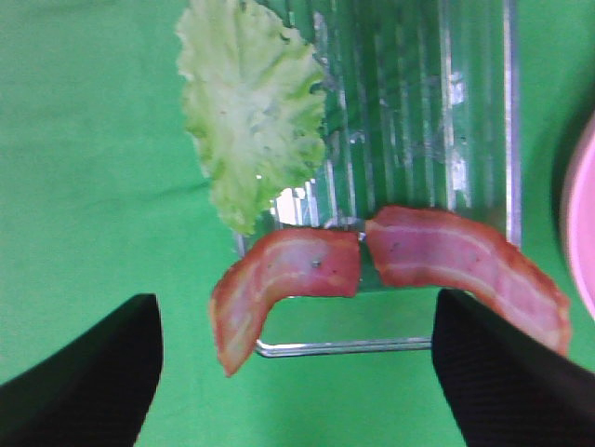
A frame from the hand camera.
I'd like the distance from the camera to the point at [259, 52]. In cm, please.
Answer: Looks like 24.0cm.
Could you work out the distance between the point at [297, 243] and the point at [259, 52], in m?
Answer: Just about 0.107m.
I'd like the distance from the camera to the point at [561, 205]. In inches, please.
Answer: The point at [561, 205] sits about 9.7in away.
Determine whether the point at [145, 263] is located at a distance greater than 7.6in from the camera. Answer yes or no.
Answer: Yes.
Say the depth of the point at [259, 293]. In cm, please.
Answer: 24.3cm or so.
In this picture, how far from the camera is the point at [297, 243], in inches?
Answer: About 10.5in from the camera.
